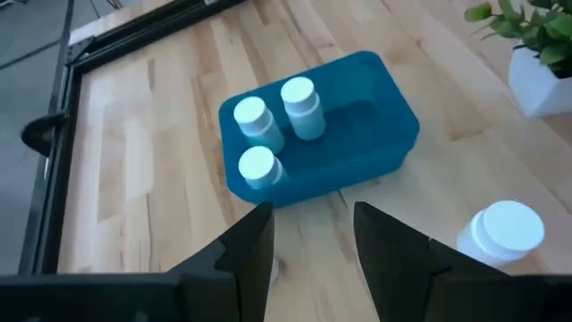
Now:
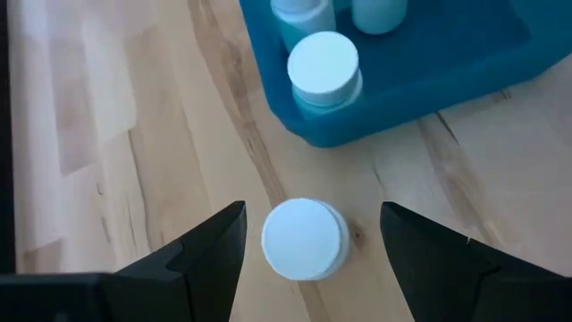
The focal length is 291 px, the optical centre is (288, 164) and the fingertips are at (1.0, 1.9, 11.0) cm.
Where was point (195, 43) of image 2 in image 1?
[198, 139]
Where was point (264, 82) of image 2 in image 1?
[227, 171]
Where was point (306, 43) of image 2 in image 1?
[248, 152]
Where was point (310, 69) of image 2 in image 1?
[250, 165]
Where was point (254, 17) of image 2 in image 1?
[227, 132]
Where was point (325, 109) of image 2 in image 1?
[259, 187]
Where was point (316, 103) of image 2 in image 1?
[253, 183]
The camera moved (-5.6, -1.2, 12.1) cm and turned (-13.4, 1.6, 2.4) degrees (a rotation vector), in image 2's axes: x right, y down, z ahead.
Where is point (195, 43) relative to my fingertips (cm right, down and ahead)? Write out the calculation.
Same point in image 1: (198, 139)
Lens distortion: small, but the shift is too small to rely on once the turn is undone
Estimated depth ~ 26.4 cm
Right of the camera = (x - centre x) * depth / focal length = (195 - 288) * 26.4 / 291 = -8.4 cm
Down from the camera = (y - centre y) * depth / focal length = (43 - 164) * 26.4 / 291 = -11.0 cm
Offset = (right, down, depth) - fingertips = (-8.4, -11.0, 26.4) - (1.0, 1.9, 11.0) = (-9.4, -12.9, 15.4) cm
Between the fingers? no
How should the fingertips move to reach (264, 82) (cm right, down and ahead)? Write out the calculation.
Same point in image 1: (227, 171)
Lens distortion: small
Corrected for the turn = (227, 171) rotated by (13.4, -1.6, -2.4) degrees = (216, 105)
Shift in x = 216 - 264 = -48 px
Pixels from centre = 216 - 288 = -72 px
Depth = (focal length * move right - pixels from centre * move ahead) / shift = (291 * (-5.6) - (-72) * 12.1) / (-48) = (-1629.6 - (-871.2)) / (-48) = -758.4 / (-48) = 15.8 cm
Right of the camera = (x - centre x) * depth / focal length = (264 - 288) * 15.8 / 291 = -1.3 cm
Down from the camera = (y - centre y) * depth / focal length = (82 - 164) * 15.8 / 291 = -4.5 cm
Offset = (right, down, depth) - fingertips = (-1.3, -4.5, 15.8) - (1.0, 1.9, 11.0) = (-2.3, -6.4, 4.8) cm
Between the fingers? no
